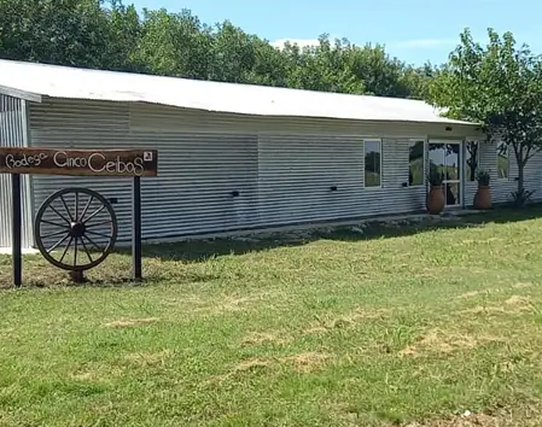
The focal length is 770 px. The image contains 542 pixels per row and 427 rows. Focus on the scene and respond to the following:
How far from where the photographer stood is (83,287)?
8817 millimetres

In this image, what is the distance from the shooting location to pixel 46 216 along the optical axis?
39.1 ft

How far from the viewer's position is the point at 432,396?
471 cm

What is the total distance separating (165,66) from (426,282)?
35.4m

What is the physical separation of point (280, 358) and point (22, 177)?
7.88 m

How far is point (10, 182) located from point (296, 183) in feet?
21.1

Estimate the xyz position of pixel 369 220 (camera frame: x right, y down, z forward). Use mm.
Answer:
(2309, 153, 17864)

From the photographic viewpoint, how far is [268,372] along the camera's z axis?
519cm

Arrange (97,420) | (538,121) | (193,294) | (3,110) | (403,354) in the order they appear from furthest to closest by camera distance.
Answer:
(538,121), (3,110), (193,294), (403,354), (97,420)

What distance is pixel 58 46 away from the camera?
3318cm

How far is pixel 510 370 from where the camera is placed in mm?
5232

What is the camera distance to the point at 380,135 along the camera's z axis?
18.8m

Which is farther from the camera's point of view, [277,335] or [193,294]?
[193,294]

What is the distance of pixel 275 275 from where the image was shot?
9.74 metres

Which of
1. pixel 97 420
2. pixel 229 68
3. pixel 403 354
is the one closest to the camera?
pixel 97 420

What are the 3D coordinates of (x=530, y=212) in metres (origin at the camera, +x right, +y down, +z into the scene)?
(6.85, -0.02, 20.15)

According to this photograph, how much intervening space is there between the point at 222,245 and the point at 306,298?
207 inches

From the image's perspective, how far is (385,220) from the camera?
18.0m

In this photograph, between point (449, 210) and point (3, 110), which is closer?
point (3, 110)

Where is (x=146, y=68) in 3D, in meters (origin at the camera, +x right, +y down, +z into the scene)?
(-6.49, -7.60, 39.86)

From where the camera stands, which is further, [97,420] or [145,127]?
[145,127]

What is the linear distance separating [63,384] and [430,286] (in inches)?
193

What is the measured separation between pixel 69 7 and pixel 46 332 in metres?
30.2
